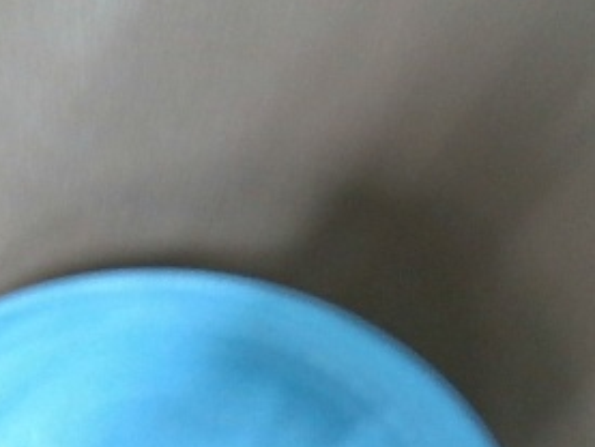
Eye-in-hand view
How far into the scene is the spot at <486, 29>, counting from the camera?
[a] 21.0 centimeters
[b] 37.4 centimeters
a
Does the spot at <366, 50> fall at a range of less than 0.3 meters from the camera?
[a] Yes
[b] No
a
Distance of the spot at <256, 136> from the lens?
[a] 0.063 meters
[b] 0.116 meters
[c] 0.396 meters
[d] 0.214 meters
d
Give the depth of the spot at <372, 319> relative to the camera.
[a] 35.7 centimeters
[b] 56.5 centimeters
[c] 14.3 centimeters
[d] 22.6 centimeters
d
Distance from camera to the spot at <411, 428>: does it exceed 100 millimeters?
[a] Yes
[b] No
a
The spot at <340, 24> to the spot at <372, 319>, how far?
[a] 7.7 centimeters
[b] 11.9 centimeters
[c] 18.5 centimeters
a
